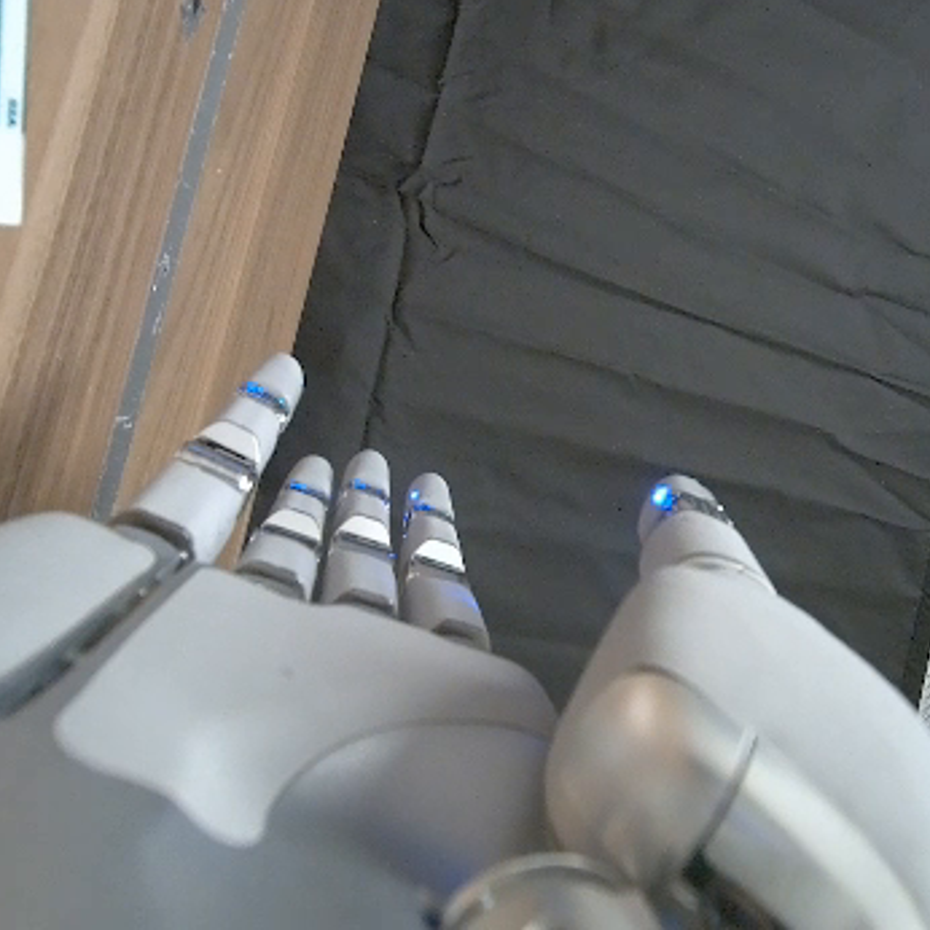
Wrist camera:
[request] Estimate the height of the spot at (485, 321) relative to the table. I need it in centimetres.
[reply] Roughly 16.5cm
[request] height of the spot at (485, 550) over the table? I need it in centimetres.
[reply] Roughly 22.0cm
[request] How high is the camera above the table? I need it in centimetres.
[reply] Roughly 11.2cm
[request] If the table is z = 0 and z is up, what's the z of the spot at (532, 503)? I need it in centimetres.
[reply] Roughly 26.2cm
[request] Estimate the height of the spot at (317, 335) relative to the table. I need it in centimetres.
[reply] Roughly 0.0cm
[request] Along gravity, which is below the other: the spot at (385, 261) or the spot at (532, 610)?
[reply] The spot at (385, 261)
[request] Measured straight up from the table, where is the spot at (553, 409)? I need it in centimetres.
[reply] Roughly 26.1cm
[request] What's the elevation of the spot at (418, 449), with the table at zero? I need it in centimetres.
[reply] Roughly 12.4cm
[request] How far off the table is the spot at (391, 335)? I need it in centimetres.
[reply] Roughly 7.1cm
